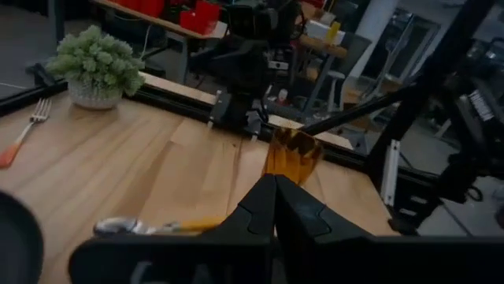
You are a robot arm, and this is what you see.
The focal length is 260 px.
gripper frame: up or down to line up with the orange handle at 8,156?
Down
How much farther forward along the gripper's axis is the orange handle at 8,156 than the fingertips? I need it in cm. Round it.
Roughly 22 cm
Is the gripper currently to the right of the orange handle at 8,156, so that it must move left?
Yes
